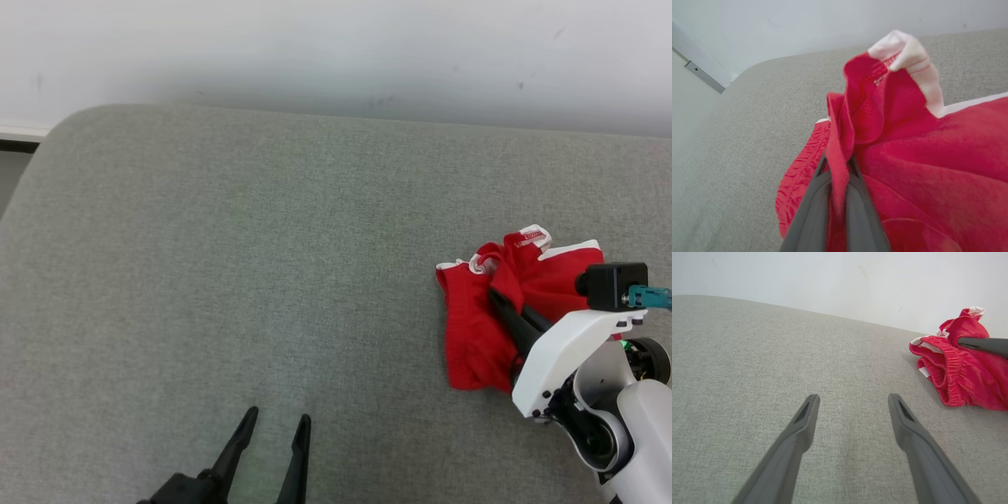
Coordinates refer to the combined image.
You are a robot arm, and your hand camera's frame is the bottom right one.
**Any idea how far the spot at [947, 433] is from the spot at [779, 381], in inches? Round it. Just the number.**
8

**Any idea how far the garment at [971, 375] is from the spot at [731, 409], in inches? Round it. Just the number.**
10

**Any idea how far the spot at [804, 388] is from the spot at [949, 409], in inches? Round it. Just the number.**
7

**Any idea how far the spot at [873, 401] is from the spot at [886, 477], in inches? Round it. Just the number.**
3

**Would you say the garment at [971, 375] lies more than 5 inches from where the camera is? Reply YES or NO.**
YES.

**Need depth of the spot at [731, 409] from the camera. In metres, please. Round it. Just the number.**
0.16

